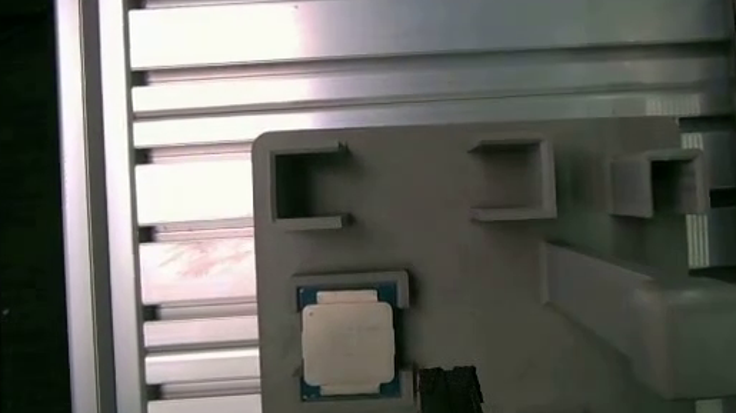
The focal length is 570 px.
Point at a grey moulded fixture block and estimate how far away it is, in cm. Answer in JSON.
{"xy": [665, 180], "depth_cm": 27.0}
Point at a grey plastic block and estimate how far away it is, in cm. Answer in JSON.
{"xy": [685, 330], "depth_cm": 14.5}
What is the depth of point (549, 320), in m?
0.284
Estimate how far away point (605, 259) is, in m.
0.212
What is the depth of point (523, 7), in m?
0.294
